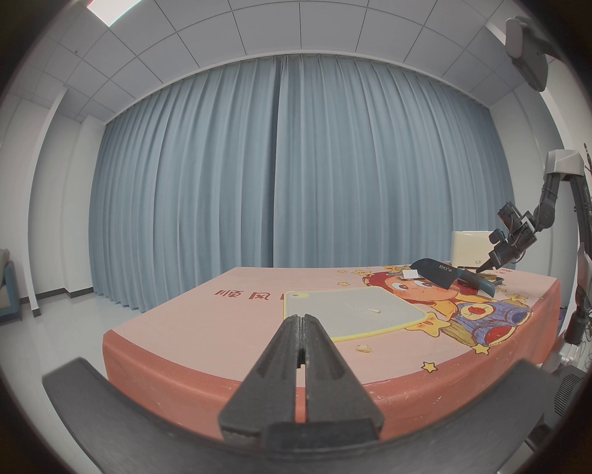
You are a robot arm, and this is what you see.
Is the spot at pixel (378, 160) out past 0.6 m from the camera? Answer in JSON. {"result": true}
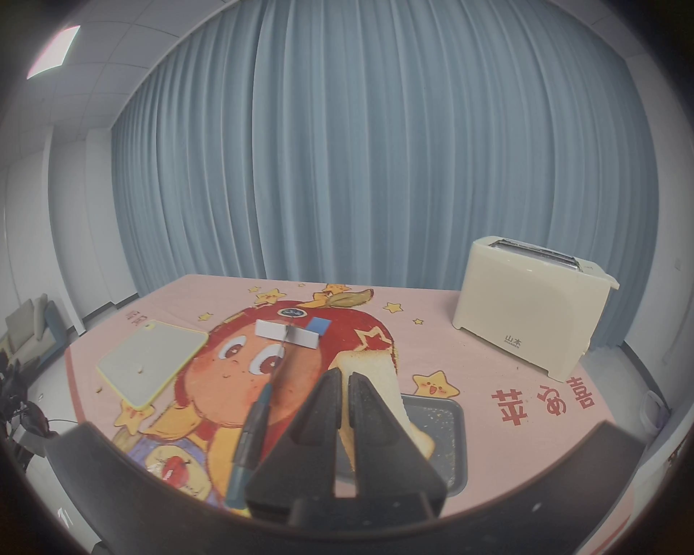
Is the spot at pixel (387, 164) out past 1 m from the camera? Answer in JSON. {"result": false}
